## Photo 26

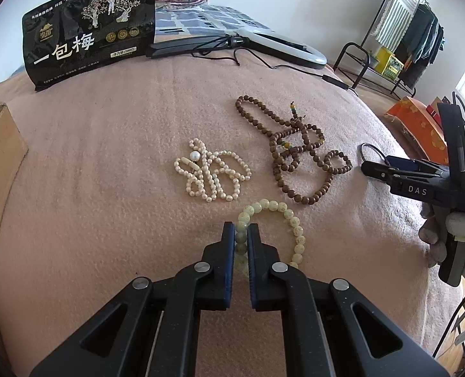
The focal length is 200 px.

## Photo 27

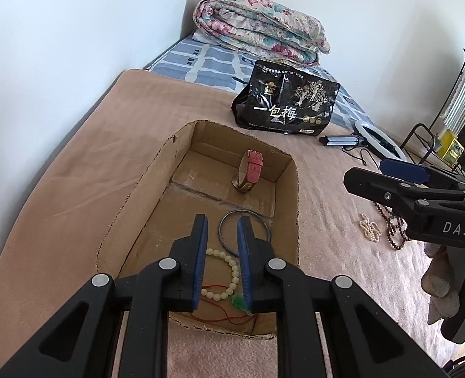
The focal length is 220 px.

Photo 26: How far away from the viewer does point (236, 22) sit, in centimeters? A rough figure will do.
The camera sees point (236, 22) at a depth of 63 centimeters.
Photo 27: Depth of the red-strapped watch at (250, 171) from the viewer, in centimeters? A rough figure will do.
The camera is separated from the red-strapped watch at (250, 171) by 29 centimeters.
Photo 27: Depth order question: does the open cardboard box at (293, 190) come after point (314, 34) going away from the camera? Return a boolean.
False
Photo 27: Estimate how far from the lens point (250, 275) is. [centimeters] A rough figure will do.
Point (250, 275) sits 8 centimeters from the camera.
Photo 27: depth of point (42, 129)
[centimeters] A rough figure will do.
Seen from the camera, point (42, 129) lies at a depth of 22 centimeters.
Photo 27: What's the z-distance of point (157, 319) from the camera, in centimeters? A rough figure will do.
From the lens, point (157, 319) is about 5 centimeters away.
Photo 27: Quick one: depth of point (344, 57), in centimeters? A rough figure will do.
Seen from the camera, point (344, 57) lies at a depth of 135 centimeters.
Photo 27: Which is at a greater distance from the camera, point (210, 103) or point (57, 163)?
Between point (57, 163) and point (210, 103), the one that lies farther from the camera is point (210, 103).
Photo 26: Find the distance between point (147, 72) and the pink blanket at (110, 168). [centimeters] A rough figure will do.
The actual distance between point (147, 72) and the pink blanket at (110, 168) is close to 18 centimeters.
